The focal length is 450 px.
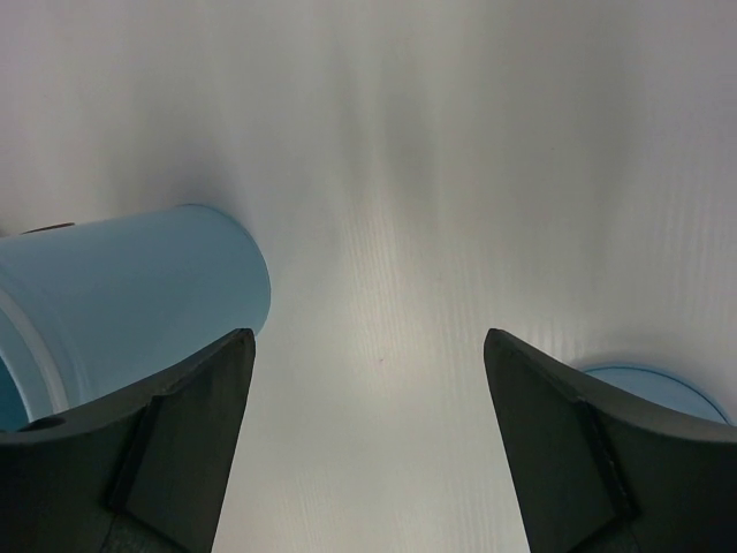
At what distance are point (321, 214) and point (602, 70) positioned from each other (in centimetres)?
15.8

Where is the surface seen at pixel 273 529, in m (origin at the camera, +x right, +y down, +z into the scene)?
(-0.079, 0.196, 0.355)

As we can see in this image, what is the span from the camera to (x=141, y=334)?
19.6cm

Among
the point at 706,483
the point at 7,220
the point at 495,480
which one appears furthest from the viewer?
the point at 7,220

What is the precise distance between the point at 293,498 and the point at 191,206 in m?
0.22

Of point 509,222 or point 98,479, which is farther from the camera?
point 509,222

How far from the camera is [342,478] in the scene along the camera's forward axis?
31.6 cm

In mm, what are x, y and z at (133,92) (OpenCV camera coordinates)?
(-153, -121, 285)

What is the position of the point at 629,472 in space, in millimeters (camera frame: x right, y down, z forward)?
(38, 29, 67)

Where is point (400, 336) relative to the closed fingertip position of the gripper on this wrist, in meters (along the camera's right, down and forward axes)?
(0.018, 0.014, 0.121)

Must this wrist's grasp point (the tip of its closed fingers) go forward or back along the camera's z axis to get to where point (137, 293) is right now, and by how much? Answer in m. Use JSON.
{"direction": "forward", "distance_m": 0.049}

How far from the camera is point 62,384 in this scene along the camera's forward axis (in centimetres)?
16.2

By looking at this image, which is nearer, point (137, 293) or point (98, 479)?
point (98, 479)

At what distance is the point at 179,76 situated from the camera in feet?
0.89

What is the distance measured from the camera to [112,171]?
0.31 meters

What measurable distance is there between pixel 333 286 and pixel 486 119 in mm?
128

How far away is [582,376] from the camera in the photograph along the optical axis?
0.10 metres

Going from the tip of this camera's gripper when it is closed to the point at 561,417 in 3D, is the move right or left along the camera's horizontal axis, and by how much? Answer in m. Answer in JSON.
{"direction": "right", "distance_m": 0.040}

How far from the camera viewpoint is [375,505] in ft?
1.03

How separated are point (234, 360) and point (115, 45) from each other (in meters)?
0.26

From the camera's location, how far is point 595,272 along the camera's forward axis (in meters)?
0.23

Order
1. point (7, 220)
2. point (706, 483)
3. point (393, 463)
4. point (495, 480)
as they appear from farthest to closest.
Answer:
point (7, 220)
point (393, 463)
point (495, 480)
point (706, 483)

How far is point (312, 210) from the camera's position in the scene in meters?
0.27

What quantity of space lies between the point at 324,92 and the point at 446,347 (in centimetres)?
15.8

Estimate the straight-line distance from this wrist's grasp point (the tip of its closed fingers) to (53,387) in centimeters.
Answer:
11.5

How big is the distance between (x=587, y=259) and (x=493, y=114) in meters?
0.09

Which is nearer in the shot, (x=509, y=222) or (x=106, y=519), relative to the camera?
(x=106, y=519)
